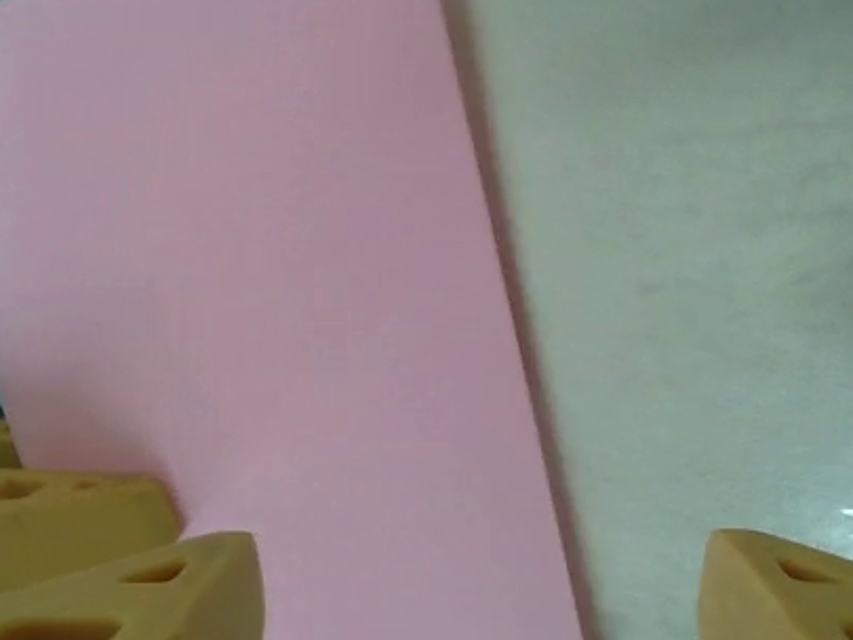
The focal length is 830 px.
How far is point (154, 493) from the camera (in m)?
0.172
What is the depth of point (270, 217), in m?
0.160
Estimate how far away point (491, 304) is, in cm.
16.4
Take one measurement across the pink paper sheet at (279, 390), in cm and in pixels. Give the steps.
Physical size ≈ 11.0 cm
Edges: (26, 454), (512, 333)
Size in the image = √((512 − 26)² + (454 − 333)²) = 501 px
